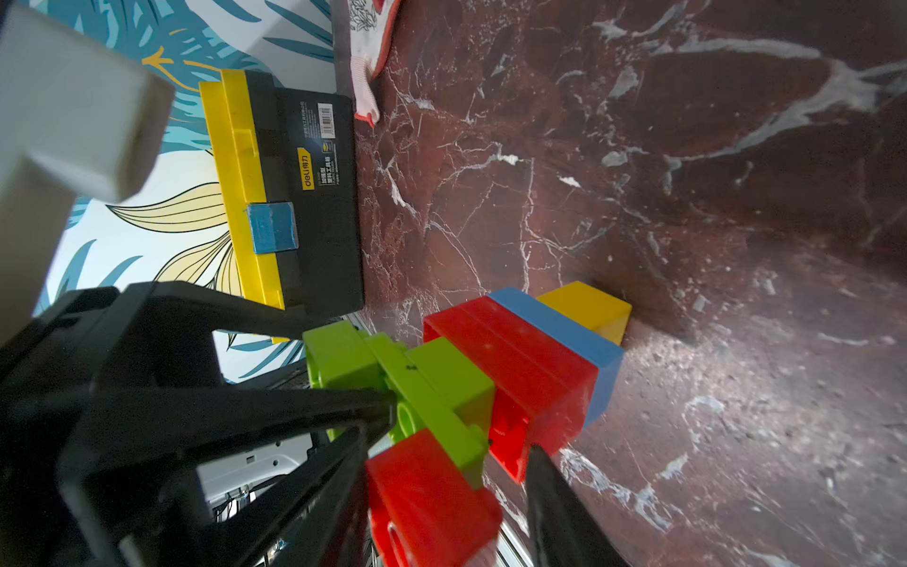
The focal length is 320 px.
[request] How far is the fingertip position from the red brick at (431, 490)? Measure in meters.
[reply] 0.018 metres
